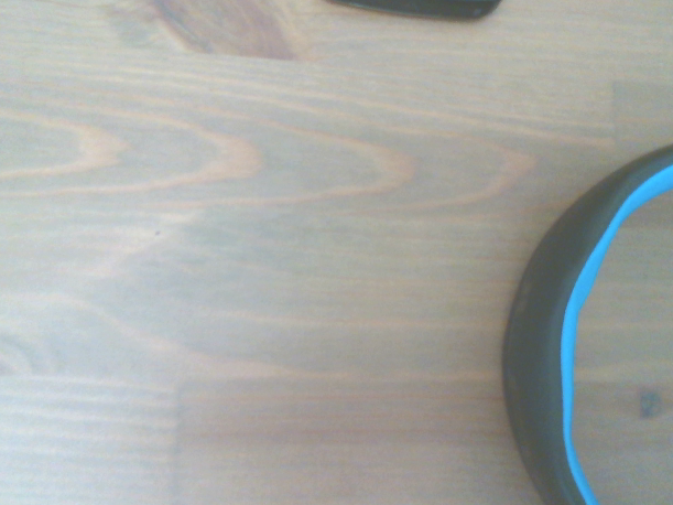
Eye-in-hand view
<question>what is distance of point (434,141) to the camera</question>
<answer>20.1 cm</answer>
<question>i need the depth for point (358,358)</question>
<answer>19.2 cm</answer>
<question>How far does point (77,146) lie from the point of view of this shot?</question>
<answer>18.8 cm</answer>
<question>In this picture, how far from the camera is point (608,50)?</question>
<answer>21.1 cm</answer>
